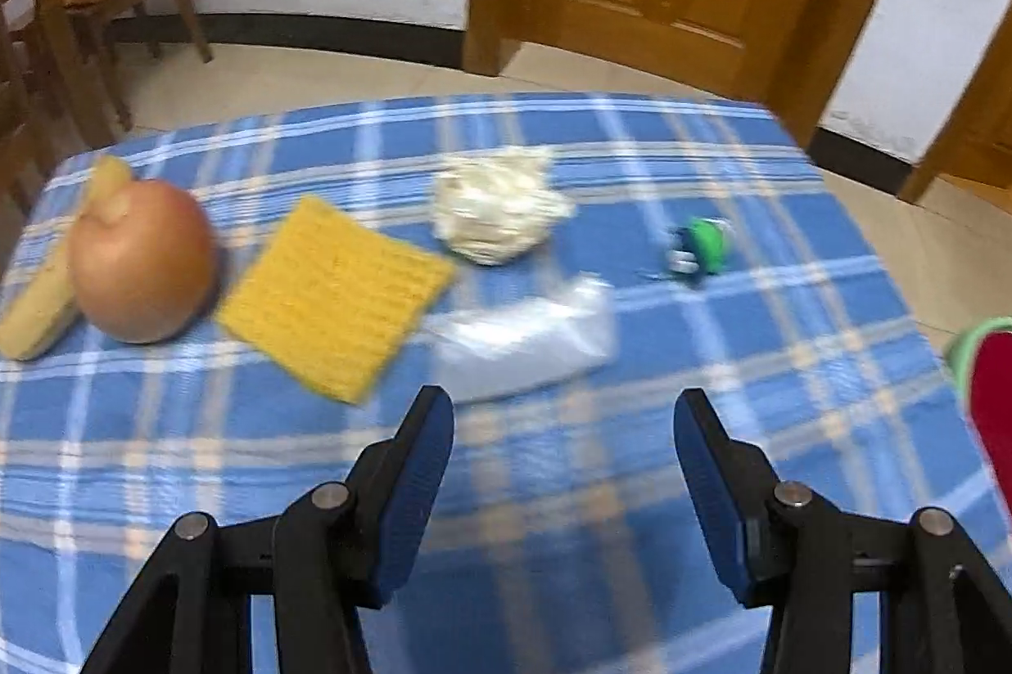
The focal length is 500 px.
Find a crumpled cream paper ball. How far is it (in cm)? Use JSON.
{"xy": [499, 207], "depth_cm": 20.0}
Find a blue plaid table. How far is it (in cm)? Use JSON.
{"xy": [494, 505], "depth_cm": 16.3}
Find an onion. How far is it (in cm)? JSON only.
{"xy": [142, 272], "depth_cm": 14.1}
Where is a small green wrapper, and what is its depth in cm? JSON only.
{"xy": [699, 244], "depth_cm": 23.3}
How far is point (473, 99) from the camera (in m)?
0.307
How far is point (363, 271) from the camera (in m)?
0.200
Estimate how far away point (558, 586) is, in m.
0.148
